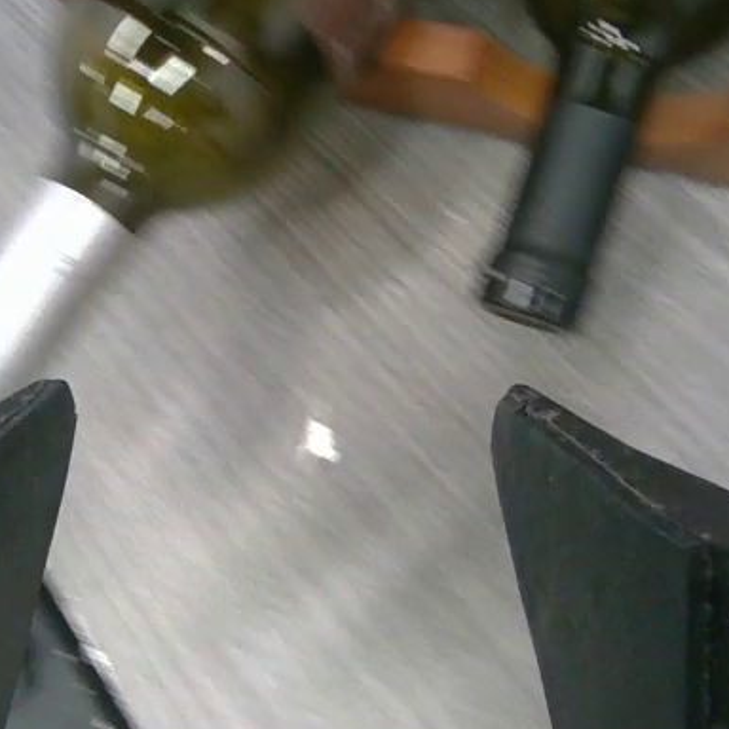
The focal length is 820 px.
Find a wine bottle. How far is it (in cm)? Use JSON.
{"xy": [232, 10], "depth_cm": 19.7}
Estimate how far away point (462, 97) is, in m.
0.241
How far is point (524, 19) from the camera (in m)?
0.271
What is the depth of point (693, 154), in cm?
22.5
